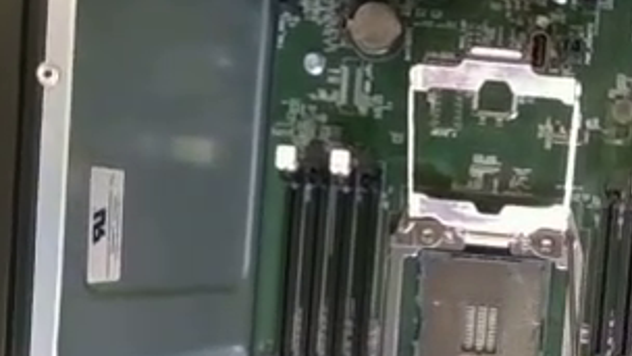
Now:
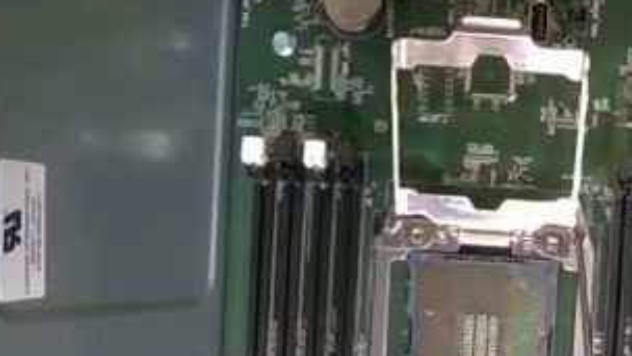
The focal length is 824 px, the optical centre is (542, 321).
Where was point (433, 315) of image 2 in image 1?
[439, 305]
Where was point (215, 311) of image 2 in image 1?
[248, 297]
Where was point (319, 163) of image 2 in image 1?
[343, 170]
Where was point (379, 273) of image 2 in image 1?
[393, 268]
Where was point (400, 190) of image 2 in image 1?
[413, 195]
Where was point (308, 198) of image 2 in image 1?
[332, 200]
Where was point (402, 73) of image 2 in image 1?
[418, 94]
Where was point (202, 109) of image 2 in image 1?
[243, 120]
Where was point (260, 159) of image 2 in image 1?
[292, 165]
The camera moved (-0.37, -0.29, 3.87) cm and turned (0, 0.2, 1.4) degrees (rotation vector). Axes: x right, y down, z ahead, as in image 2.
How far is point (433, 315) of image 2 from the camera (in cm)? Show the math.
Same point in image 1: (439, 305)
Lens distortion: small
With the camera's turn undone = (439, 305) rotated by (0, -0.2, -1.4) degrees = (436, 308)
Disparity in y = 308 − 315 = -7 px, too small to triangulate
Depth ≈ 28.7 cm
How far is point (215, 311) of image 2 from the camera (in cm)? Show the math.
Same point in image 1: (248, 297)
Lens distortion: small
With the camera's turn undone = (248, 297) rotated by (0, -0.2, -1.4) degrees = (244, 304)
Disparity in x = 244 − 215 = 29 px
Pixels from centre = 244 − 542 = -298 px
Depth = (focal length × move right − pixels from centre × move ahead) ÷ disparity = (824 × (-0.37) − (-298) × 3.87) ÷ 29 = (-304.88 − (-1153.26)) ÷ 29 = 848.38 ÷ 29 = 29.3 cm
